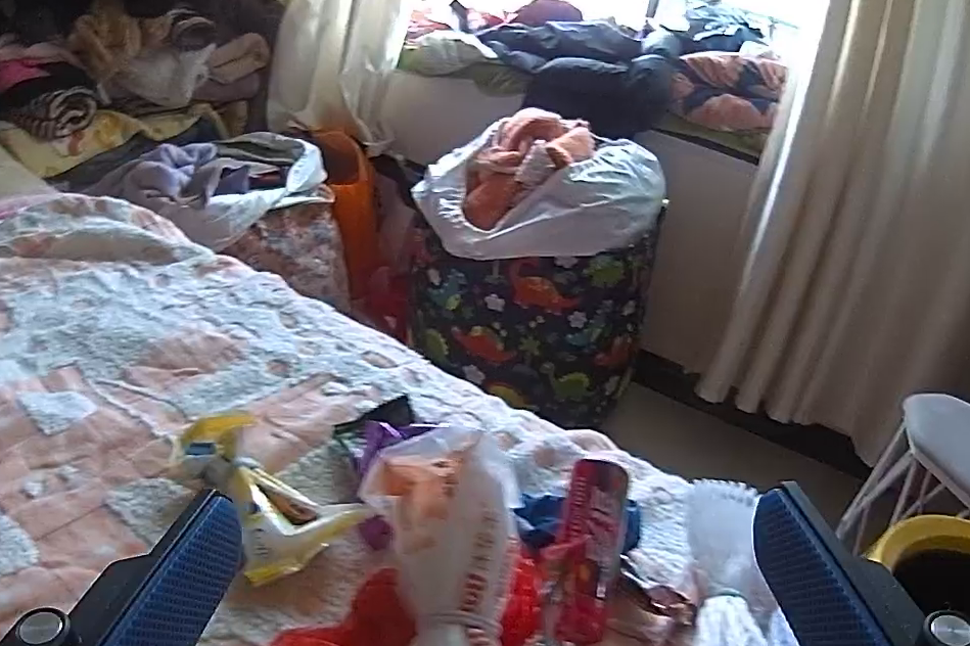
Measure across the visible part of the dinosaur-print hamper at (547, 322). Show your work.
Physical size ~ 50.1 cm
Edges: (410, 321), (641, 324)
Apparent size = sqrt((641 - 410)**2 + (324 - 321)**2) = 231 px
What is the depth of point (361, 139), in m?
1.69
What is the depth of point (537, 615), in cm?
24.2
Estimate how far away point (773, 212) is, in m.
1.20
